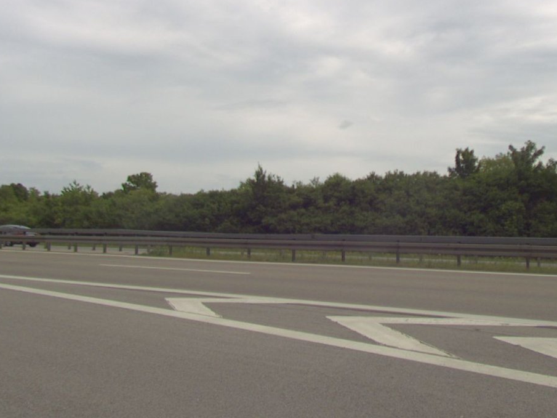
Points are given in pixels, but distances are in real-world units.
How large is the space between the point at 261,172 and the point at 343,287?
35.2 meters

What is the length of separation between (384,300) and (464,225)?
28.6 meters

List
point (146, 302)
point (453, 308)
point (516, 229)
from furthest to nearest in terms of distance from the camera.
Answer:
point (516, 229) > point (146, 302) > point (453, 308)

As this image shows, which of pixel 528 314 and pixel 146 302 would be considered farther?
pixel 146 302

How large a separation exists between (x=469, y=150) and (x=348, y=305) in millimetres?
35541

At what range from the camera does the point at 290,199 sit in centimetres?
4699

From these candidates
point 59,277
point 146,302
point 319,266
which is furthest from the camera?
point 319,266

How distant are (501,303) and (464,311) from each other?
119 cm

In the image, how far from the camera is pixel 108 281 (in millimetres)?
14907

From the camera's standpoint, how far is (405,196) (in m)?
40.8

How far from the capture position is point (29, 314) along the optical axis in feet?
31.9

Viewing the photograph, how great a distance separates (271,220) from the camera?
4557cm

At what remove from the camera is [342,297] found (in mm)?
11057

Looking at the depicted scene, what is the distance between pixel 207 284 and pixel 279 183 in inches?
1300

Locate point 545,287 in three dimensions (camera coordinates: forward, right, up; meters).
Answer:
(12.29, 5.49, -1.57)

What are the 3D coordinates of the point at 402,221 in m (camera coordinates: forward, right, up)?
(39.20, 8.02, -0.76)

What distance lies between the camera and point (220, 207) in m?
50.0

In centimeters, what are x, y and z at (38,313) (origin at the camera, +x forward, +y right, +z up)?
(968, -366, -156)

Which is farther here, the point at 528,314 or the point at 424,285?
the point at 424,285

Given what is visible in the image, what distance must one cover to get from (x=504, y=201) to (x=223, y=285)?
27.8m

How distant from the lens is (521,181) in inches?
1522

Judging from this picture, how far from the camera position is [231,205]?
49.4 m

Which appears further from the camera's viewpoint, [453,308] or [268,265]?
[268,265]
